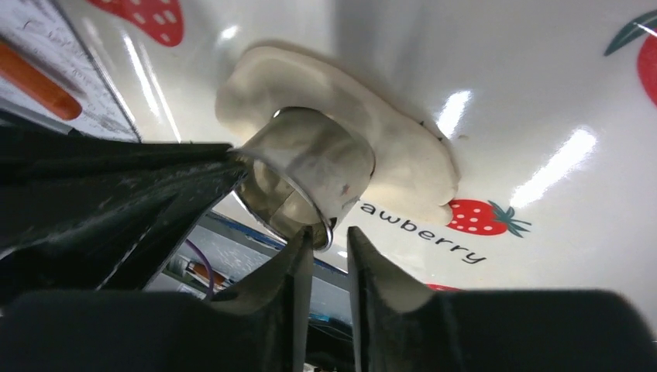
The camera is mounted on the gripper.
### The point at (404, 113) closer than 300 mm to the lens?
[A] No
[B] Yes
B

### How far does the point at (228, 198) sit from the point at (31, 119)?
[A] 245 mm
[B] 398 mm
A

### What's the extra depth of the point at (31, 119) beyond the point at (36, 64)?
[A] 118 mm
[B] 181 mm
A

### Give the depth of the point at (152, 25) relative to the camera.
[A] 68 mm
[B] 142 mm
B

### The point at (602, 276) vs the point at (440, 79): how much deeper into the scene is the first?
[A] 96 mm
[B] 54 mm
B

